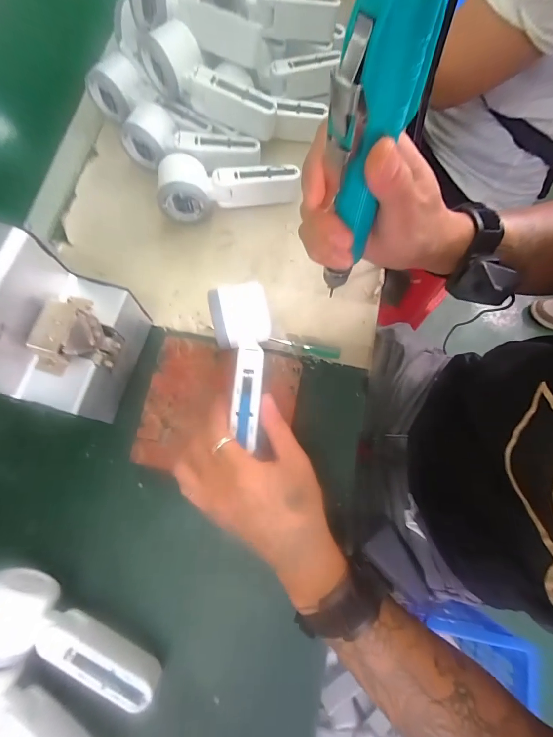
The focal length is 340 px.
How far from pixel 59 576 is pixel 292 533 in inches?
9.55

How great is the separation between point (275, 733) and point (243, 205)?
552 millimetres

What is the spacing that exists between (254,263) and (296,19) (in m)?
0.311

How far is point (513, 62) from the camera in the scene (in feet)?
1.374

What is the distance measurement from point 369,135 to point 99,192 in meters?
0.393

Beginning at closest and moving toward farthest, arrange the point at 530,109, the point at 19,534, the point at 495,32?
the point at 19,534
the point at 495,32
the point at 530,109

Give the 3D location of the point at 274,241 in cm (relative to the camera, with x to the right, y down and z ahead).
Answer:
(-0.2, -15.5, 42.6)

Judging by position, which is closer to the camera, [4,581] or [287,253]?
[4,581]

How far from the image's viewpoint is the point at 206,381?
34.1 centimetres

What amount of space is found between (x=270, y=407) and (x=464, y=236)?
213 millimetres

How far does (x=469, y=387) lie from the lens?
1.489ft

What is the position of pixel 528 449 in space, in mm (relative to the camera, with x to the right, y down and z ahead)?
(258, 83, 346)

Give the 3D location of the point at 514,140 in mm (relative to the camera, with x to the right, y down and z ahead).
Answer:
(387, -368, 561)

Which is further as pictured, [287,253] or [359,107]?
[287,253]

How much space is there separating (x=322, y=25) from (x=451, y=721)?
0.712 metres

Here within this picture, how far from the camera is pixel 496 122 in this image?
22.12 inches

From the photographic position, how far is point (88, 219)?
0.434 metres

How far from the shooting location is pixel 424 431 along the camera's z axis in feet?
1.565

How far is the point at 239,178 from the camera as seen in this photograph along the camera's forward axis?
0.403 m

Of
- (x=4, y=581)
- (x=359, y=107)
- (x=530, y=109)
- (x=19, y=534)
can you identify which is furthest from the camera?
(x=530, y=109)

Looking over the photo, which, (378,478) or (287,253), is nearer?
(287,253)

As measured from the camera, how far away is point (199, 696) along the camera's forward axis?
0.305m

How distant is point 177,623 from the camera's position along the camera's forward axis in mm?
342
